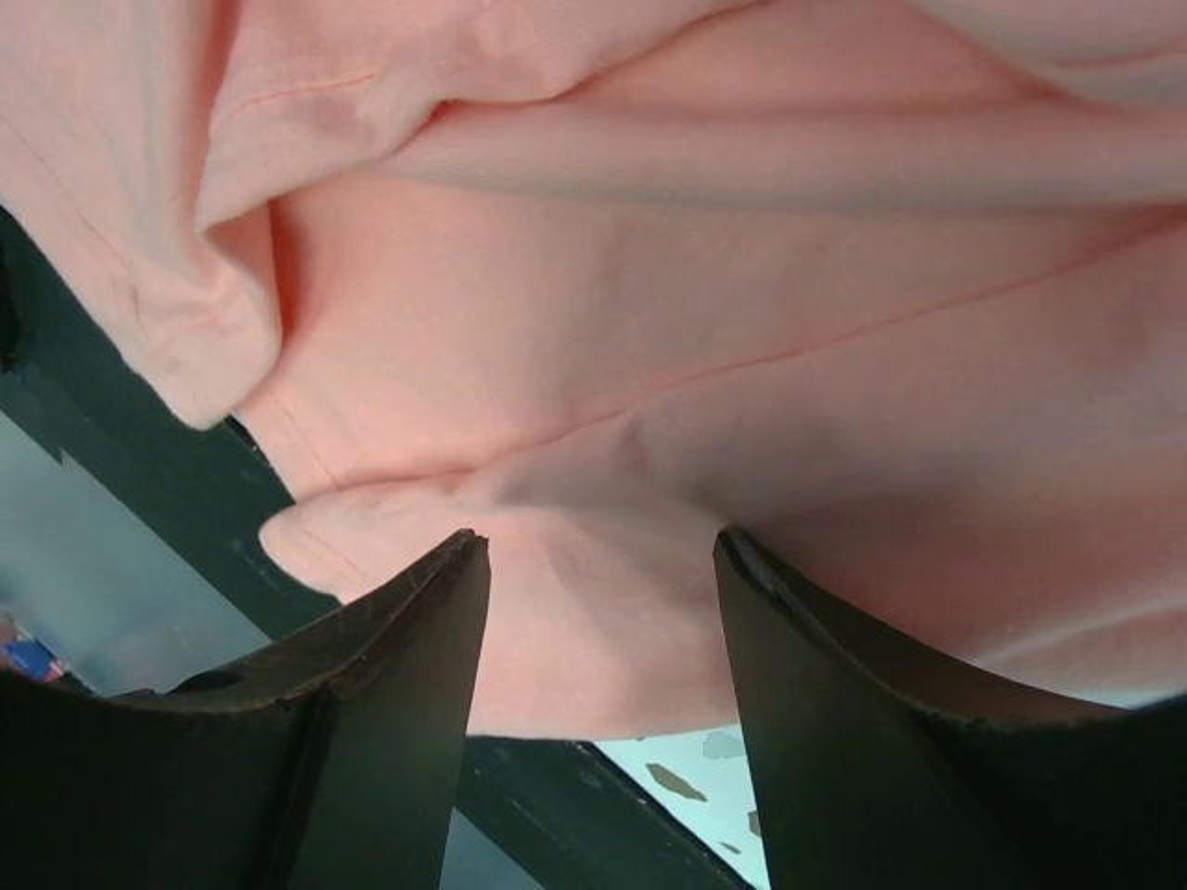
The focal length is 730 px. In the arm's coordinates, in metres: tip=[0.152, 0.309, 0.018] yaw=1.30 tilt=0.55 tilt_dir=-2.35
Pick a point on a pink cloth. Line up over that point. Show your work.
Pink cloth: at (587, 282)
Spot straight below the gripper: (619, 521)
Error right in the image ≈ -0.009 m
Error up in the image ≈ 0.050 m
Image right, in the arm's axes = (cos(yaw), sin(yaw)) = (cos(1.30), sin(1.30)) = (0.267, 0.964)
Image up, in the arm's axes = (-sin(yaw), cos(yaw)) = (-0.964, 0.267)
Move = error right × image right + error up × image up = -0.009 × (0.267, 0.964) + 0.050 × (-0.964, 0.267) = (-0.051, 0.005) m
Target = tip + move = (0.152, 0.309) + (-0.051, 0.005) = (0.101, 0.314) m
Distance to move = √((-0.051)² + 0.005²) = 0.051 m
Lined up to begin with (within 0.02 m)? 0.051 ≥ 0.02, so no
